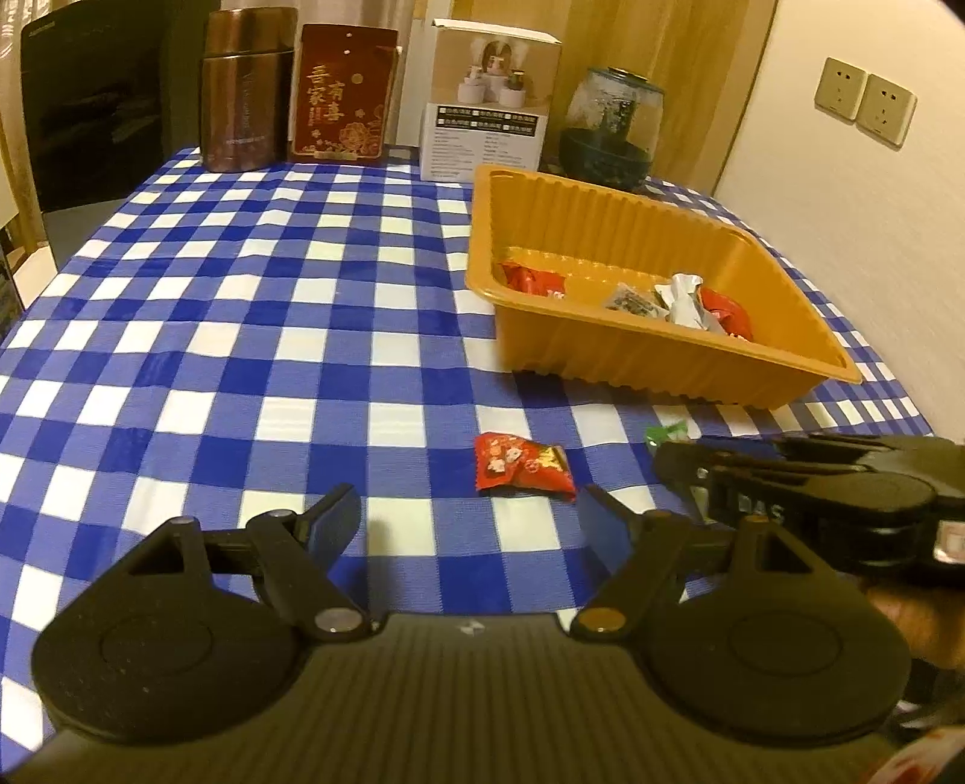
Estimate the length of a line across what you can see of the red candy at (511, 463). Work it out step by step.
Real size: about 4.2 cm
Edge pixels: (476, 460), (568, 470)
Size in the image = sqrt((568 - 476)^2 + (470 - 460)^2) = 93 px
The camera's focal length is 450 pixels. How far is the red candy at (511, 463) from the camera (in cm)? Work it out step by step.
Depth = focal length * real size / size in the image = 450 * 4.2 / 93 = 20.3 cm
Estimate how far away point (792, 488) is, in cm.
12.1
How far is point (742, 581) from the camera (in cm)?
6.3
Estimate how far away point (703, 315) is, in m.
0.285
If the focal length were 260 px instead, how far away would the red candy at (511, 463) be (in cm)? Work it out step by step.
Depth = focal length * real size / size in the image = 260 * 4.2 / 93 = 11.7 cm
